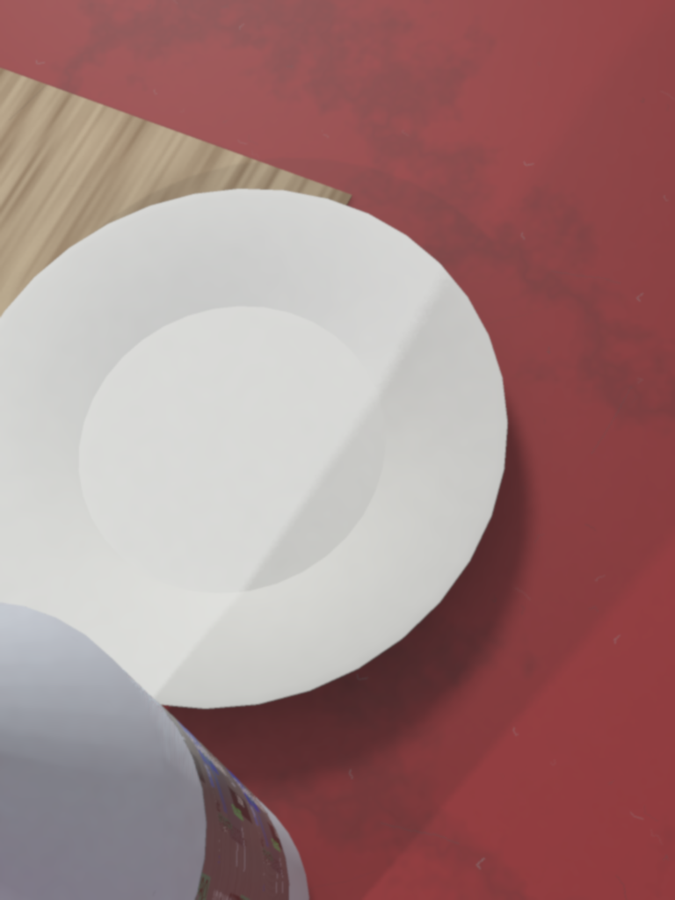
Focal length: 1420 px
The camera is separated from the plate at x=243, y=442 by 18.3 in.
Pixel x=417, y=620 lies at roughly 16.6 in from the camera.
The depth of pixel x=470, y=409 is 17.7 in.
